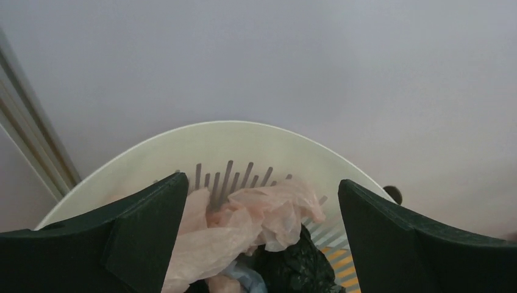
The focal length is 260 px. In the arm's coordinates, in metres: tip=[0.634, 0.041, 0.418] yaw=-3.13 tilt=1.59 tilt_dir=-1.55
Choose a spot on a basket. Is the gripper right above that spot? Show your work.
Basket: at (232, 155)
Spot straight below the gripper: (226, 264)
Error right in the image ≈ -0.009 m (measured parallel to the ground, though from here the point appears right of the landing spot)
Error up in the image ≈ 0.125 m
Image right, in the arm's axes = (cos(yaw), sin(yaw)) = (cos(-3.13), sin(-3.13)) = (-1.000, -0.012)
Image up, in the arm's axes = (-sin(yaw), cos(yaw)) = (0.012, -1.000)
Move = error right * image right + error up * image up = -0.009 * (-1.000, -0.012) + 0.125 * (0.012, -1.000) = (0.010, -0.125) m
Goal = tip + move = (0.634, 0.041) + (0.010, -0.125) = (0.644, -0.084) m
Distance to move = sqrt(0.010^2 + (-0.125)^2) = 0.125 m
Lined up (within 0.02 m)? 0.125 >= 0.02, so no
